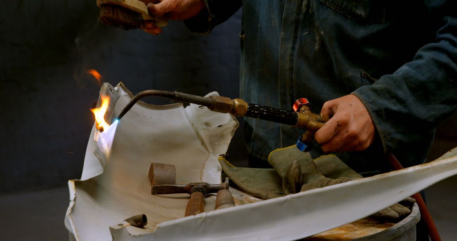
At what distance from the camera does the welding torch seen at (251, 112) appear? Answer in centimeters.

Roughly 121.6 cm from the viewpoint.

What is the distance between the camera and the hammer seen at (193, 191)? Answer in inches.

47.6 in.

